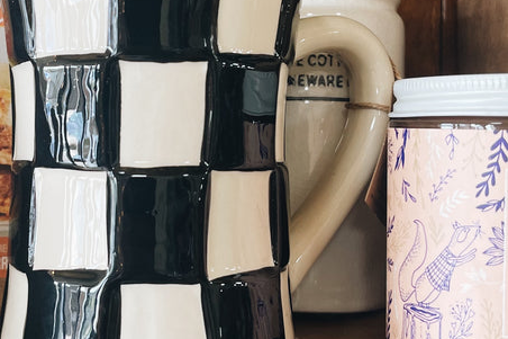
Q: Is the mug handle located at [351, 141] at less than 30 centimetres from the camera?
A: No
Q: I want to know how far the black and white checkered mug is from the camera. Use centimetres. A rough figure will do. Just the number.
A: 32
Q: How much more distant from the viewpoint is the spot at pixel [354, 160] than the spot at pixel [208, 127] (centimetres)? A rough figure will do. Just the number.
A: 5
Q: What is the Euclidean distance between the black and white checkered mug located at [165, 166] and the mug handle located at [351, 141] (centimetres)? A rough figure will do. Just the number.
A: 8
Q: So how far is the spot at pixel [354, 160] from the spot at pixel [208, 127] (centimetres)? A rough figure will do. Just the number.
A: 7
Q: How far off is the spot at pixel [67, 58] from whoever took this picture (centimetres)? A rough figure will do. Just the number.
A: 32
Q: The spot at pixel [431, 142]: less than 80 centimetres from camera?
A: Yes
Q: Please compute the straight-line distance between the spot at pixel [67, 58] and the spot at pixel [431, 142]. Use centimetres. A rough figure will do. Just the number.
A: 10
